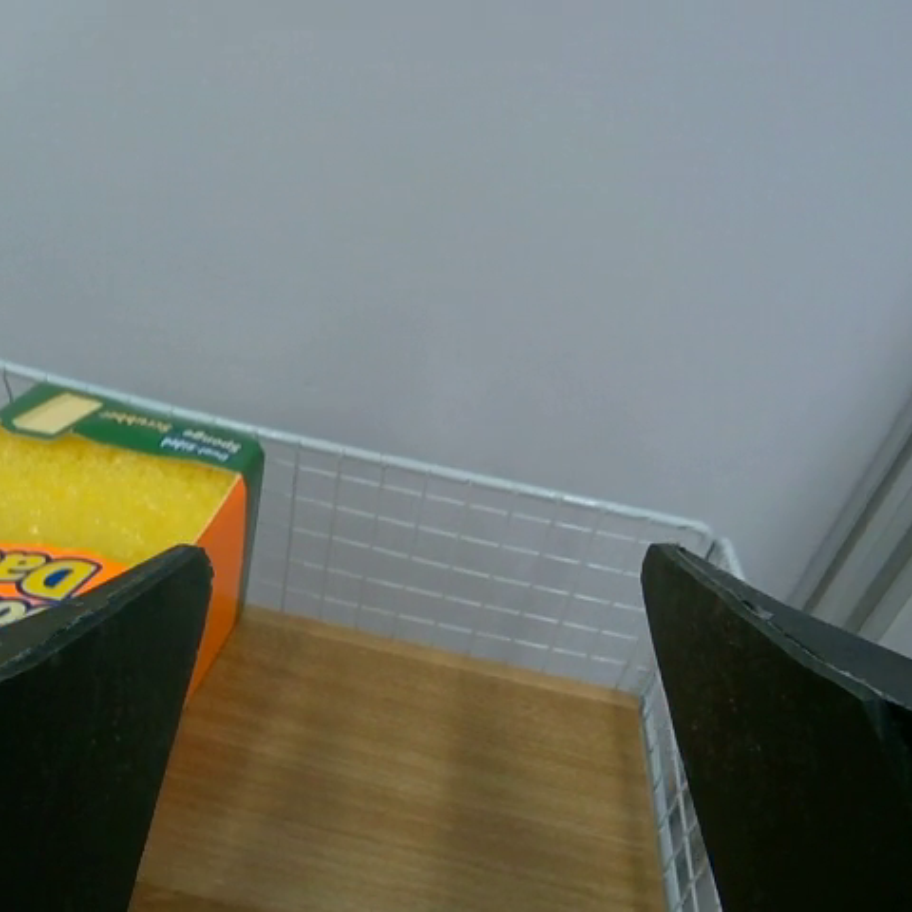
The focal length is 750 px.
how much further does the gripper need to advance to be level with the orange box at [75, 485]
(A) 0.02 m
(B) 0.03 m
(B) 0.03 m
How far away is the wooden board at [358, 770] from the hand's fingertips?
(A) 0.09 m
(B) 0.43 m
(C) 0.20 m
(A) 0.09 m
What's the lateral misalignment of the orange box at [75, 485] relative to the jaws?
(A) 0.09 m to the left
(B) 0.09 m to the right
(A) 0.09 m to the left
